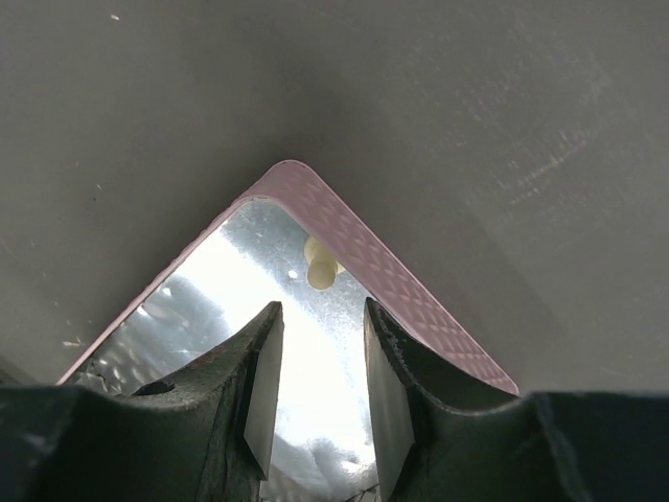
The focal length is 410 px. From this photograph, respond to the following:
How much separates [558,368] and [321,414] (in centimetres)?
12.5

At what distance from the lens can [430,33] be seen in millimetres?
150

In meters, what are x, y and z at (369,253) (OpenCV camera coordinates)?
(0.015, 0.000, 0.170)

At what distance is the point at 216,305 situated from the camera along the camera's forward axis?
20.3cm

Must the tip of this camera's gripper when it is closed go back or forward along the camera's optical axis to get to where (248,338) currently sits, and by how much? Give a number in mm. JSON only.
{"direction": "back", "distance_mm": 44}

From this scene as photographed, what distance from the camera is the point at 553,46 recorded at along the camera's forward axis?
14.8 cm

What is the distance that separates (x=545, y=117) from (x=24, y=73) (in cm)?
21.5

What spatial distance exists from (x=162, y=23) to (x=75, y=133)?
64mm

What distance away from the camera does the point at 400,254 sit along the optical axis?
0.611 ft

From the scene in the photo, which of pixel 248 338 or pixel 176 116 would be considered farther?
pixel 176 116

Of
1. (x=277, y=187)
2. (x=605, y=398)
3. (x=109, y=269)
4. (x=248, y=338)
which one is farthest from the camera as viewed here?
(x=109, y=269)

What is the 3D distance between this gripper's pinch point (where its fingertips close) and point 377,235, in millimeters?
50

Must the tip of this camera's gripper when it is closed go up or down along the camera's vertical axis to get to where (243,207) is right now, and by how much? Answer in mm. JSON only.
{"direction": "up", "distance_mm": 41}

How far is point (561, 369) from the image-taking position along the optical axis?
20.2cm

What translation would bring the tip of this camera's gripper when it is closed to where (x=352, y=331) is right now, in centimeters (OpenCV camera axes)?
(1.3, 1.7, 5.2)

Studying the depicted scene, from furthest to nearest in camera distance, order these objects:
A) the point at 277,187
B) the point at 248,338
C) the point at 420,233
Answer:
1. the point at 420,233
2. the point at 277,187
3. the point at 248,338

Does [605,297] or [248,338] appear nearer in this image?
[248,338]

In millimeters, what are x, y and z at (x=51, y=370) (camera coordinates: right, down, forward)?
(-166, 68, 238)

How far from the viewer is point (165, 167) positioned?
18.2 centimetres

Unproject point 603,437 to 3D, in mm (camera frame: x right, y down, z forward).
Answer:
(22, 15, 33)

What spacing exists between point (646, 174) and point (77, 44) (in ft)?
0.77

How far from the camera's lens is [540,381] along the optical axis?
0.675ft

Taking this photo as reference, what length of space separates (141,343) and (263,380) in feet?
0.49

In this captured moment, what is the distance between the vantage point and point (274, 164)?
17.6 cm

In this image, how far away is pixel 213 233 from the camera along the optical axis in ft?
0.61

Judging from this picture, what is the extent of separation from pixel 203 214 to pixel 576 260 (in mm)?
169

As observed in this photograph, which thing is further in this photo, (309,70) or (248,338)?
(309,70)
